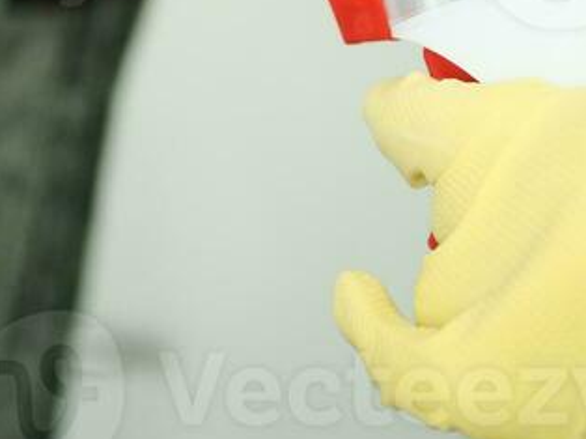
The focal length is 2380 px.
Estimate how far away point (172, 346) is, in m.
0.910
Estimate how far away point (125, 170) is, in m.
0.916
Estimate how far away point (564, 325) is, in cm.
61.2
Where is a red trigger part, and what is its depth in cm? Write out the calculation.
Pixel: (441, 77)
Endpoints: (435, 247), (446, 58)
Size in the image = √((446 − 435)² + (247 − 58)²) = 189 px
Actual size ≈ 5.1 cm
Depth = focal length × actual size ÷ size in the image = 2380 × 5.1 ÷ 189 = 64.2 cm
